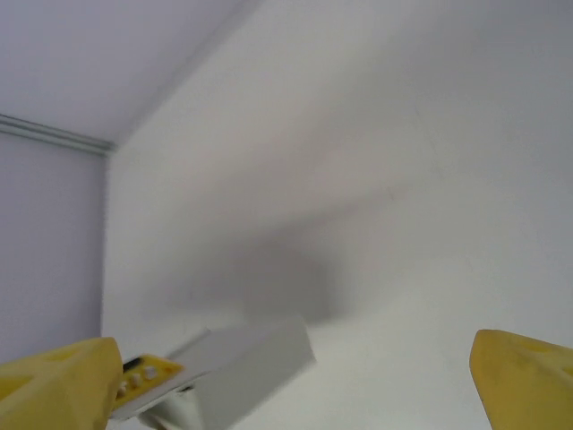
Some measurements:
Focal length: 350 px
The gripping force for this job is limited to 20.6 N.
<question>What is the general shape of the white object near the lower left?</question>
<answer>Boxy, with straight edges</answer>
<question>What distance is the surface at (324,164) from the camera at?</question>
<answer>35.1cm</answer>
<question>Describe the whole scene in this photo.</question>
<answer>A blurry, tilted view shows a mostly plain pale surface with soft shadows across it. A white block-like object with a yellow part near it sits at the lower left. Two yellow gripper fingers show at the bottom left and right edges.</answer>
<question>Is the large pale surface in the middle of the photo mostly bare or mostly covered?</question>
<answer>Mostly bare</answer>
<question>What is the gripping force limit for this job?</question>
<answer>20.6 N</answer>
